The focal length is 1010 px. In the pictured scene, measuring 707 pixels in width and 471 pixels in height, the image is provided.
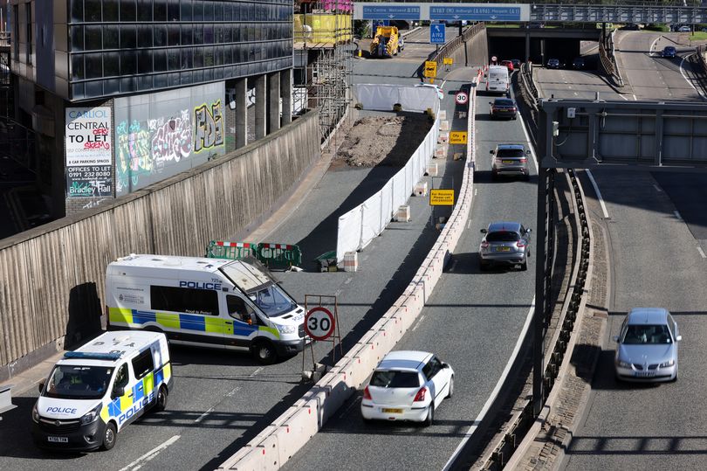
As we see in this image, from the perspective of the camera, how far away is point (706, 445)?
68.7 feet

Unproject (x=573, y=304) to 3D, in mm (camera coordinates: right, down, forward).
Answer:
(6677, 2097, 30766)

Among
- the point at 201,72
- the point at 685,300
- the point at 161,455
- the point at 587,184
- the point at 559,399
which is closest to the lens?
the point at 161,455

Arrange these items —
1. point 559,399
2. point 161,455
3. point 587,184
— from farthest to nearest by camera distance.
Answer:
point 587,184
point 559,399
point 161,455

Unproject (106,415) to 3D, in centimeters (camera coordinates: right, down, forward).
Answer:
(-496, 361, 2028)

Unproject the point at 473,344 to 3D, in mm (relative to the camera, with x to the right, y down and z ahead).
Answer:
(3281, 2983, 27656)

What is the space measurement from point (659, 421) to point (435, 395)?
5107 millimetres

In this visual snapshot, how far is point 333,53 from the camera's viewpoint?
232ft

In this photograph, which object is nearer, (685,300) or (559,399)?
(559,399)

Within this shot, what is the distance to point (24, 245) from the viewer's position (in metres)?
24.4

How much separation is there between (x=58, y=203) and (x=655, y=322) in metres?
22.7

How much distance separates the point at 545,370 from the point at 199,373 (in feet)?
28.1

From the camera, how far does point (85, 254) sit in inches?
1072

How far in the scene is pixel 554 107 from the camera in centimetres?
2194

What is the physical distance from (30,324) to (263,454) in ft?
30.6

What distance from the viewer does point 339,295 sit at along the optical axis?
32.8 metres

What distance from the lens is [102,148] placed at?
1435 inches

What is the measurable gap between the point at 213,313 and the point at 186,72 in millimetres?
18968

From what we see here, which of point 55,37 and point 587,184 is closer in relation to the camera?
point 55,37

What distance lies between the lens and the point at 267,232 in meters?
42.3

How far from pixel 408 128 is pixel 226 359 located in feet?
142

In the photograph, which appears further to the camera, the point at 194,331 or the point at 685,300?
the point at 685,300

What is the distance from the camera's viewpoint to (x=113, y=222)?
28.7 metres
